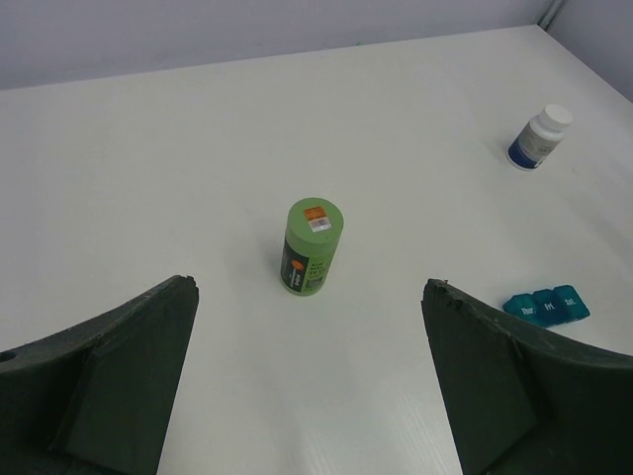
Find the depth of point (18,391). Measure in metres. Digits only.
0.060
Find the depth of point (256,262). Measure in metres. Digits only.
0.421
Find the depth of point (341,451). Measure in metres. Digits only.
0.333
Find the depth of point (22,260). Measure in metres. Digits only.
0.387
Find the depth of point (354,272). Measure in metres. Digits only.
0.432
